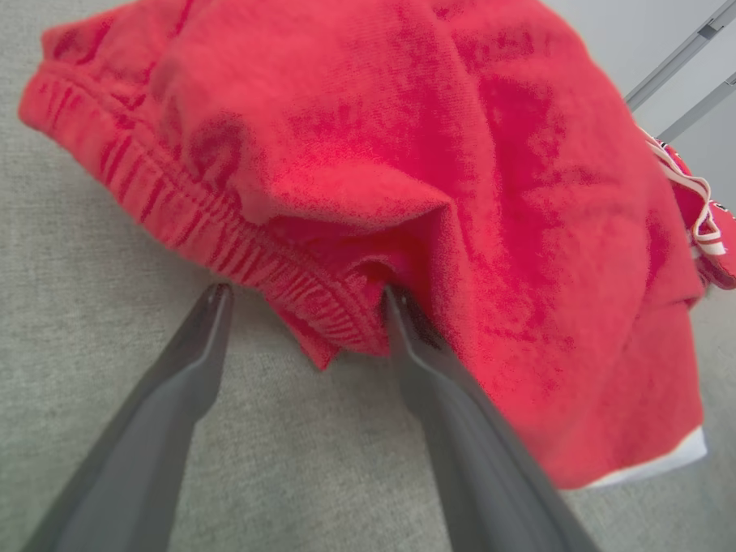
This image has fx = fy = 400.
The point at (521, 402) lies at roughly 107 mm from the camera.
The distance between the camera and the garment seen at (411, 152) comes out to 92 mm.
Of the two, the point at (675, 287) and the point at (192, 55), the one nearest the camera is the point at (192, 55).
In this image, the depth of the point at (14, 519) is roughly 81 mm.
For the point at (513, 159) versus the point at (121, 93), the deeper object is the point at (513, 159).
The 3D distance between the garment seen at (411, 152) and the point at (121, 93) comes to 67 mm.
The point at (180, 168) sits 80 mm from the camera.
